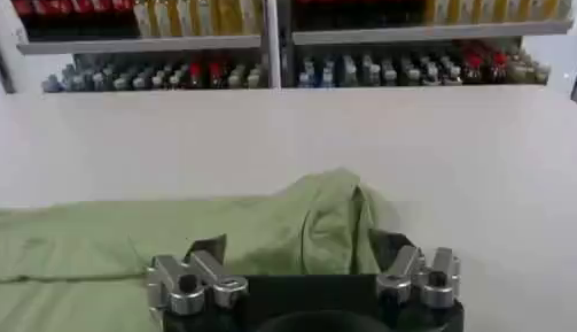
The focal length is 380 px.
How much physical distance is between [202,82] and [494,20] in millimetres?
1013

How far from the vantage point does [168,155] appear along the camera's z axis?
464mm

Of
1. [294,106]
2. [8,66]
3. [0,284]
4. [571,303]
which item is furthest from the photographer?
[8,66]

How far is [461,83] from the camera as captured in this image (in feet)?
4.229

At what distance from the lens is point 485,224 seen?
1.080ft

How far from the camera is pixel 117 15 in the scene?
1.295 m

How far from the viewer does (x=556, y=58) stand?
167.3 cm

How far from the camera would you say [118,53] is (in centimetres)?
156.8

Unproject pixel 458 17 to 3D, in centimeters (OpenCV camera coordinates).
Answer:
(55.1, -47.9, 121.5)

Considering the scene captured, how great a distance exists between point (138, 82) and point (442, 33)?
1078 mm

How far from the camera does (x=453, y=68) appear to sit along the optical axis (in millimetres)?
1305

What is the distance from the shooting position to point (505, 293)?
26.7cm

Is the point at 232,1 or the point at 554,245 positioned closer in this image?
the point at 554,245

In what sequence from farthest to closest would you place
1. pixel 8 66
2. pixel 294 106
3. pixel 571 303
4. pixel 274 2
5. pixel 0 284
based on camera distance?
pixel 8 66, pixel 274 2, pixel 294 106, pixel 0 284, pixel 571 303

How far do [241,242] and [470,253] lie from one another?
0.187m

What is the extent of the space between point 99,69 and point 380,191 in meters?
1.452

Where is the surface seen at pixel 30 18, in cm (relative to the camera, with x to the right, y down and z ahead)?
(-90.1, -51.2, 131.6)

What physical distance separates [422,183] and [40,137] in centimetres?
50.5

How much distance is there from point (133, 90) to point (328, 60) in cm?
75.6

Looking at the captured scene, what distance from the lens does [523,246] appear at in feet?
1.001

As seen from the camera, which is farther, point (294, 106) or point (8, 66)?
point (8, 66)

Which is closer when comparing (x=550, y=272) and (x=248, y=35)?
(x=550, y=272)

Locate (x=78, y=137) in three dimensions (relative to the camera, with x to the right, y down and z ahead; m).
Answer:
(-0.286, -0.039, 0.517)
